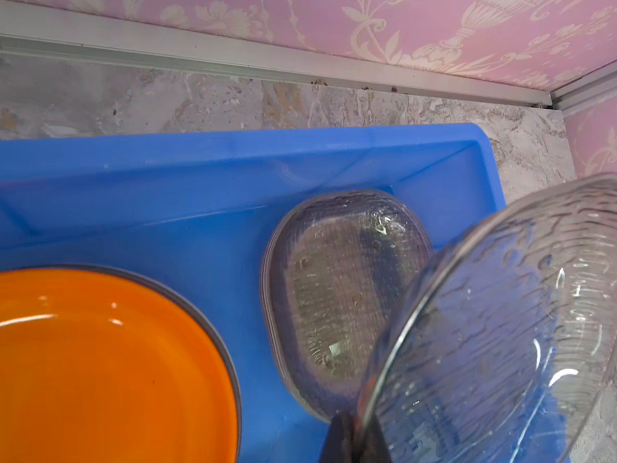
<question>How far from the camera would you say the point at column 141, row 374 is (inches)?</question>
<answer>About 6.7 inches.</answer>
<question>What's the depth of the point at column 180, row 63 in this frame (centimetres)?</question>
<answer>I'd say 25.7 centimetres.</answer>
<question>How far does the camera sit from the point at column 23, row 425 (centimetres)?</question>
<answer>It's 15.7 centimetres away.</answer>
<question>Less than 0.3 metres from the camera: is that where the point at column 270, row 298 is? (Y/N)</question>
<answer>Y</answer>
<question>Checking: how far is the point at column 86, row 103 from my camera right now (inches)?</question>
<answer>Estimated at 8.7 inches.</answer>
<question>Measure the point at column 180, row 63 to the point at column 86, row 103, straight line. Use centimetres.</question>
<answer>Around 6.7 centimetres.</answer>
